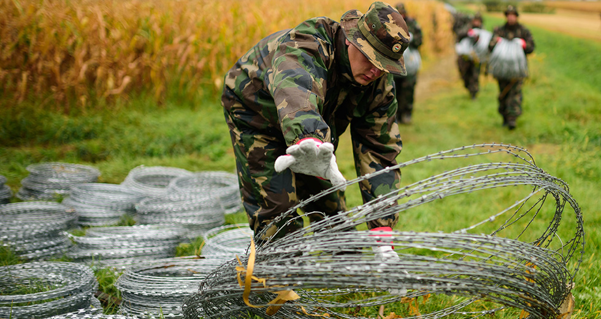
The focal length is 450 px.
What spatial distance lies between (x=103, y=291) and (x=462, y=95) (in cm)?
1216

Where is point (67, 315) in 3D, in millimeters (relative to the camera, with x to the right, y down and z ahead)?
(-1253, 838, 2430)

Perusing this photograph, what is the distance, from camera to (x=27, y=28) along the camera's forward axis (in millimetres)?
7191

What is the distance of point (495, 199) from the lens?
5258 millimetres

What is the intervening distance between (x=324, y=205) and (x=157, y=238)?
1.46 metres

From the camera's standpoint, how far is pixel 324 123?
6.64 ft

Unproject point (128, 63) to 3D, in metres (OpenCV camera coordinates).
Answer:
(-3.07, -1.71, 8.06)

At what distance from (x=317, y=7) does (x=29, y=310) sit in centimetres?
1276

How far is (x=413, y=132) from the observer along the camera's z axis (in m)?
8.91

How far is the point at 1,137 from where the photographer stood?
6.55 meters

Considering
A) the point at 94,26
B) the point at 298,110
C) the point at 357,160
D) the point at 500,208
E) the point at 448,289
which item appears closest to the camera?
the point at 448,289

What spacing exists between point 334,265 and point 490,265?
0.62m

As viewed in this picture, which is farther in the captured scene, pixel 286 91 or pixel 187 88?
pixel 187 88

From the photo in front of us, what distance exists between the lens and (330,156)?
1.88 metres

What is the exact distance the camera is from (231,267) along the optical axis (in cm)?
206

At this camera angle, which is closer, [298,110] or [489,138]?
[298,110]

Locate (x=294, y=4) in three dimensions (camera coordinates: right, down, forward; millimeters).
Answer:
(-194, -4672, 13648)

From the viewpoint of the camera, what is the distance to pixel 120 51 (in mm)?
8008

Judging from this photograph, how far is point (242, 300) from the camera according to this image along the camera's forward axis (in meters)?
2.19

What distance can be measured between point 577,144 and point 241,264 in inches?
268

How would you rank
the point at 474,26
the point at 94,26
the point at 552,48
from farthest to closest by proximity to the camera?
the point at 552,48, the point at 474,26, the point at 94,26

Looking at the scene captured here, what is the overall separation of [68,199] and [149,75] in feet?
14.5

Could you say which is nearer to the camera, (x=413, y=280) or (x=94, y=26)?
(x=413, y=280)
